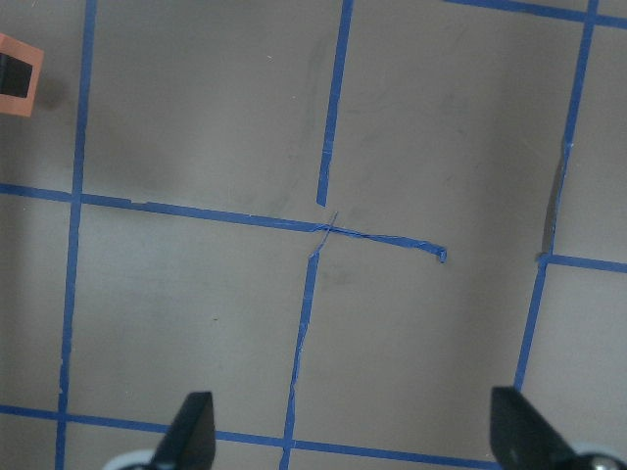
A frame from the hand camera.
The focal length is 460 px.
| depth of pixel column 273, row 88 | 44.4 centimeters |
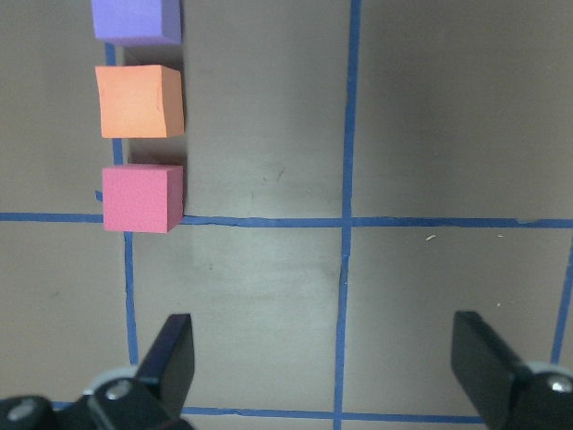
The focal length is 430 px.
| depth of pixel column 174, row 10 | 39.5 centimeters |
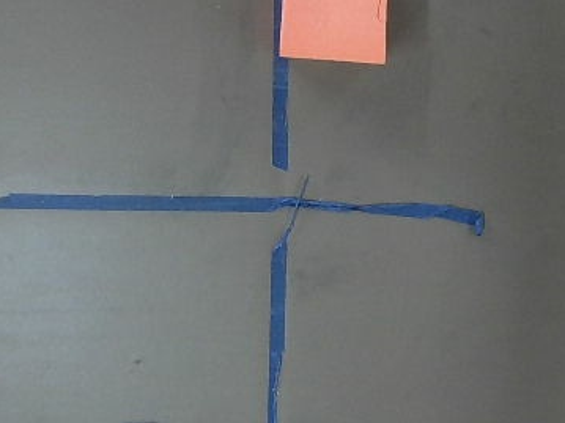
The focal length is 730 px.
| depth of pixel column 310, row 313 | 49.4 centimeters |
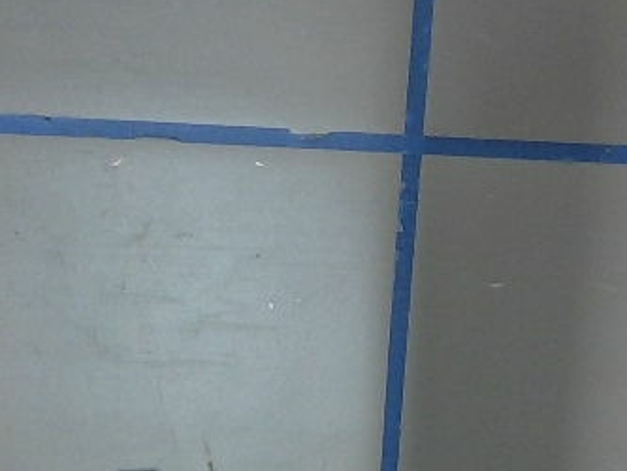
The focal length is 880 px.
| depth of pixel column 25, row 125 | 46.8 centimeters |
